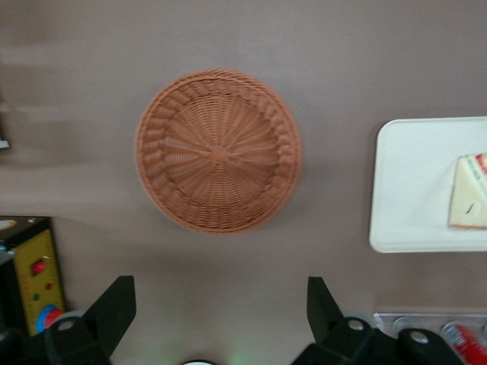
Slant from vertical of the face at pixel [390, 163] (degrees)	89 degrees
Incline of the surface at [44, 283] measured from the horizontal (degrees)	89 degrees
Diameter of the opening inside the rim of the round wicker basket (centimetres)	27.4cm
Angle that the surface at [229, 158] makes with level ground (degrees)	2 degrees
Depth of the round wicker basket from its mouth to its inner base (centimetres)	4.6cm
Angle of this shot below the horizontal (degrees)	76 degrees
